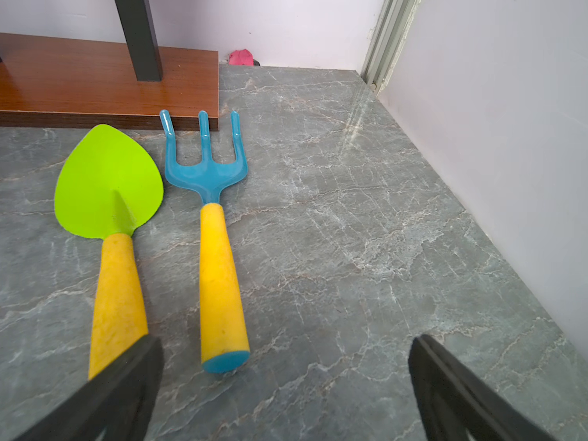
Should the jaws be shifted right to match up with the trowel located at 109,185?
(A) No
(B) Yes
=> A
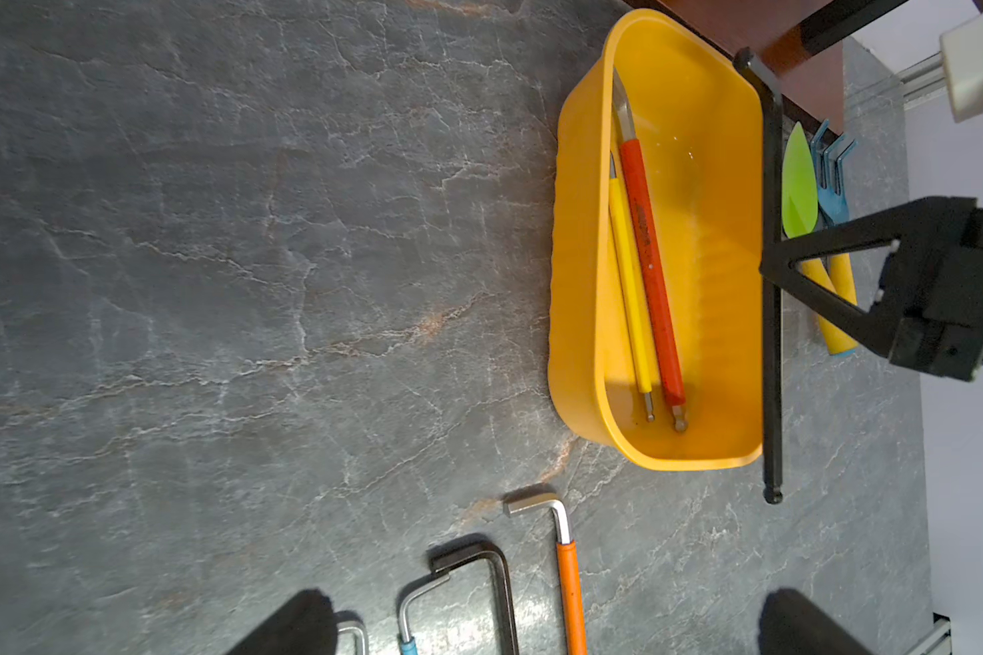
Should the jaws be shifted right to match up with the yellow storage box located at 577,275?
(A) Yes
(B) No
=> A
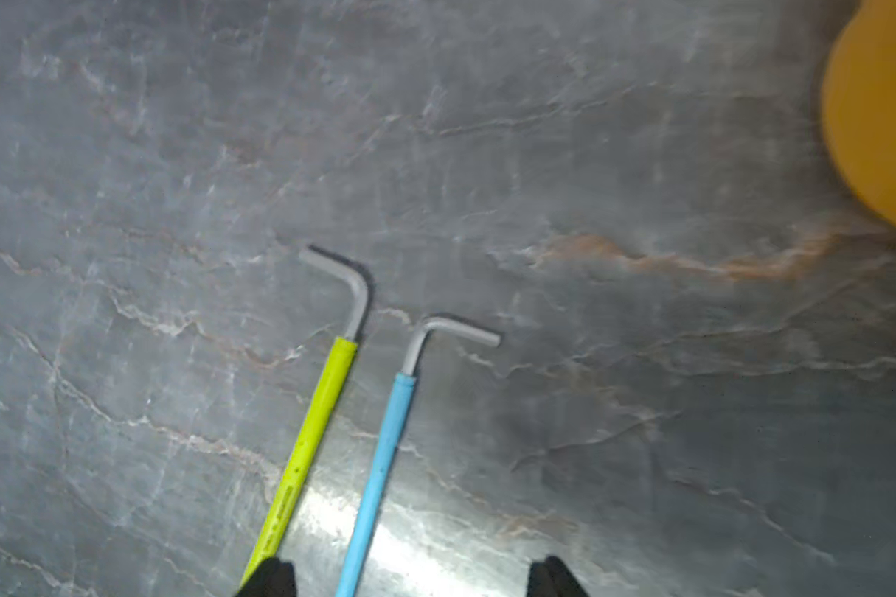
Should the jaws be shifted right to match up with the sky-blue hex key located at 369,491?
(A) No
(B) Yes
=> A
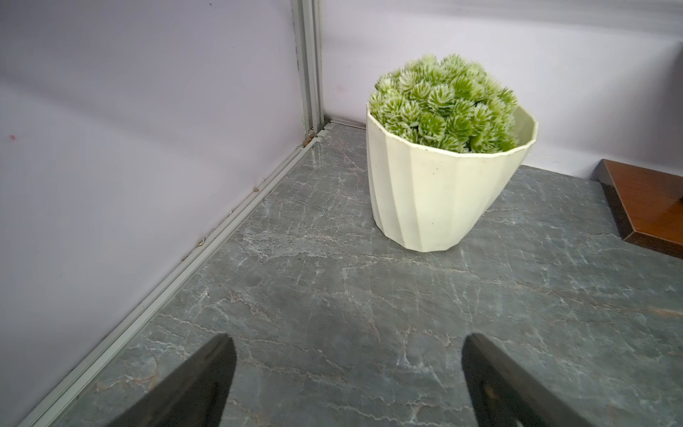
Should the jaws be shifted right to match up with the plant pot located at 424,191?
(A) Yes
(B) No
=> A
